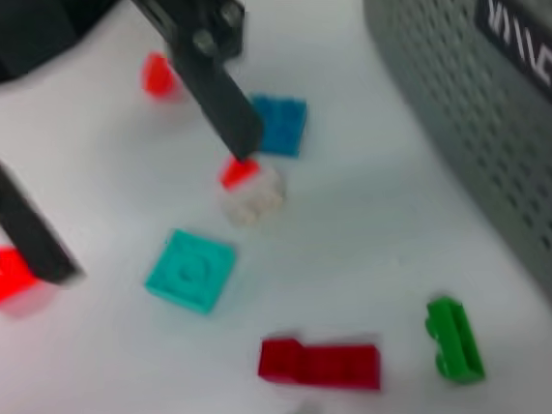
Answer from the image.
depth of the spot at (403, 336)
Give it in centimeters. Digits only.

25.3

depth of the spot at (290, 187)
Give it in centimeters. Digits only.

30.1

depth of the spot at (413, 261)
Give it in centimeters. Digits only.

27.1

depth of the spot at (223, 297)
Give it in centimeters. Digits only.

27.4

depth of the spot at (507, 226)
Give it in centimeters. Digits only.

24.2

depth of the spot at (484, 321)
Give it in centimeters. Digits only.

25.2

